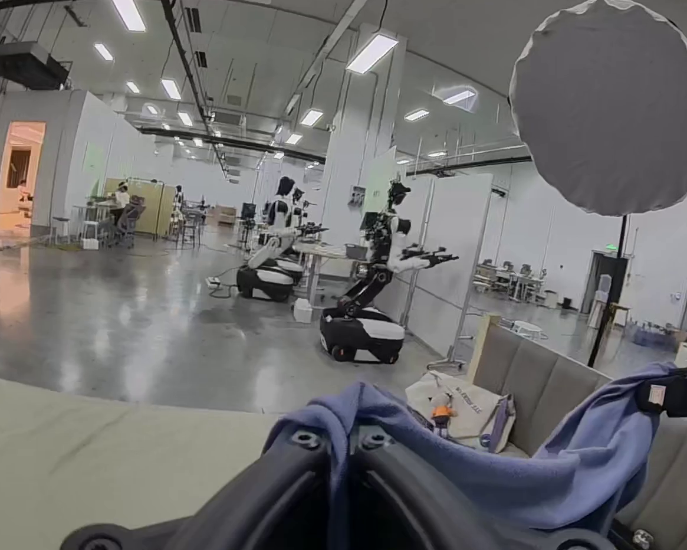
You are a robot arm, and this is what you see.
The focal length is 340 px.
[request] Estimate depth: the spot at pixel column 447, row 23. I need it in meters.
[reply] 4.626 m
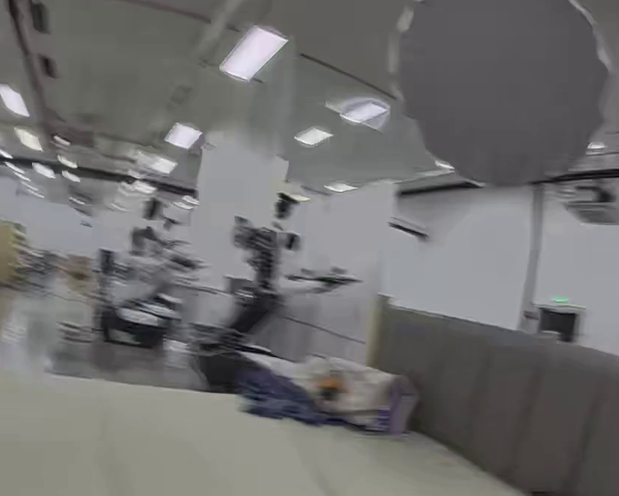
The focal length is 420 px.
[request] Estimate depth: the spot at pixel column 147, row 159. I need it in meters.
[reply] 8.156 m
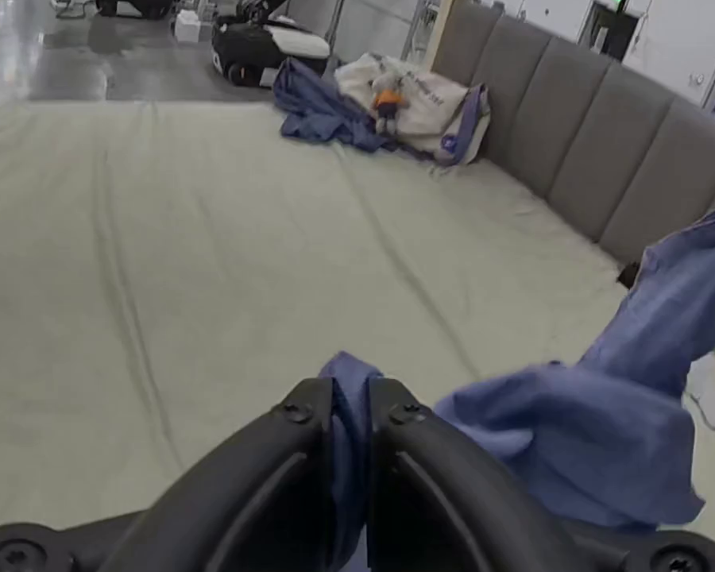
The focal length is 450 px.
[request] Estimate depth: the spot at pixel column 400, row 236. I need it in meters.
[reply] 0.692 m
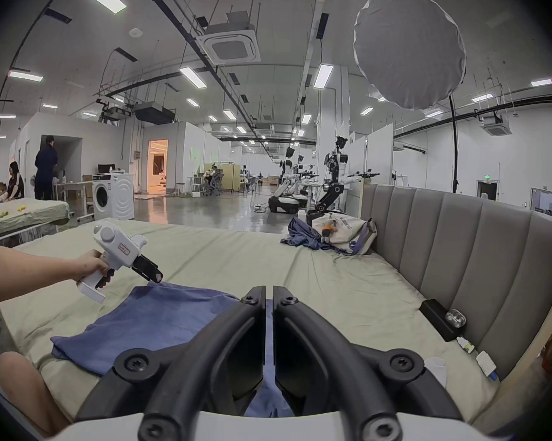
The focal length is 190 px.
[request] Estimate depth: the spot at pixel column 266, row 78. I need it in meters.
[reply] 5.792 m
